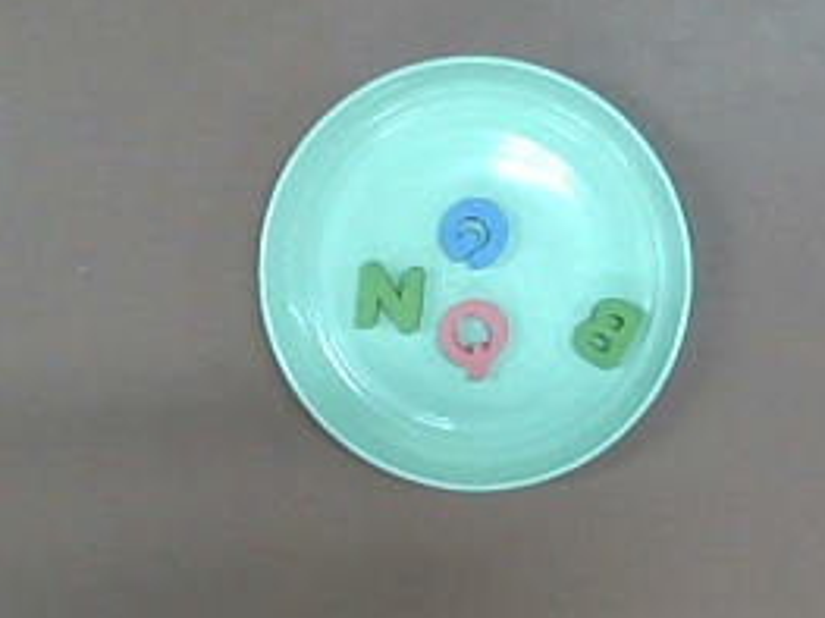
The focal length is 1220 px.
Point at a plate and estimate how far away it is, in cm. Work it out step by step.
Position in the image: (475, 277)
Opposite edges: (476, 58), (476, 490)
Size in the image = 490 - 58 = 432 px
Real size ≈ 19.9 cm
Depth = focal length * real size / size in the image = 1220 * 19.9 / 432 = 56.2 cm
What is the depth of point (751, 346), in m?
0.58
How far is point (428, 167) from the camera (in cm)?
56.8
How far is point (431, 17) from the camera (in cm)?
55.9
